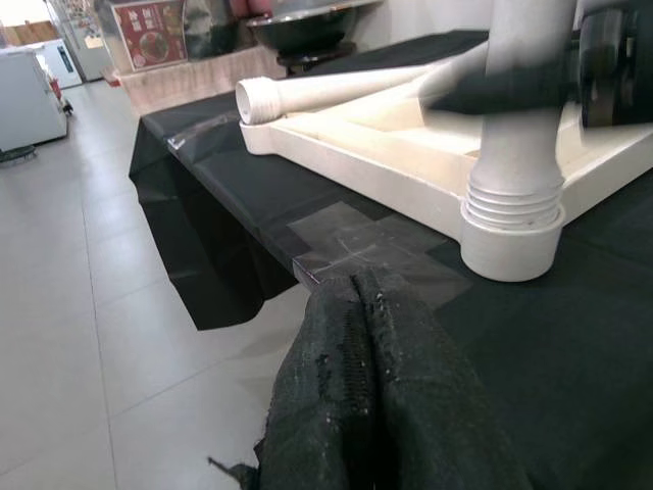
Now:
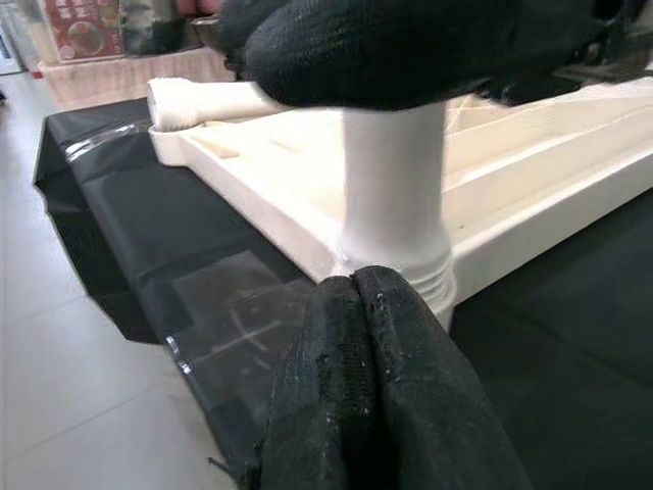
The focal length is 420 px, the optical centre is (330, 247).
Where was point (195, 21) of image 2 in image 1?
[250, 23]
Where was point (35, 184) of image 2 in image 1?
[128, 176]
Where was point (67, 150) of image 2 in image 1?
[169, 141]
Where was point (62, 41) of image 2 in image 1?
[135, 51]
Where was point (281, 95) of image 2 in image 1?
moved
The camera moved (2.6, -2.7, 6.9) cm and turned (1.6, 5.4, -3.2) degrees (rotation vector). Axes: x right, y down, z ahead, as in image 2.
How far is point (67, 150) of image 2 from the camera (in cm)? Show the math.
Same point in image 1: (169, 141)
Lens distortion: small
Corrected for the turn = (169, 141) rotated by (-1.6, -5.4, 3.2) degrees = (129, 139)
Parallax in x = 129 − 67 = 62 px
Pixels from centre = 129 − 330 = -201 px
Depth = (focal length × move right − pixels from centre × move ahead) ÷ parallax = (420 × 2.6 − (-201) × 6.9) ÷ 62 = (1092 − (-1386.9)) ÷ 62 = 2478.9 ÷ 62 = 40.0 cm
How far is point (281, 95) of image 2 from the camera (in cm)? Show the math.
Same point in image 1: it moved, so can't triangulate
Estimated depth ≈ 7.5 cm
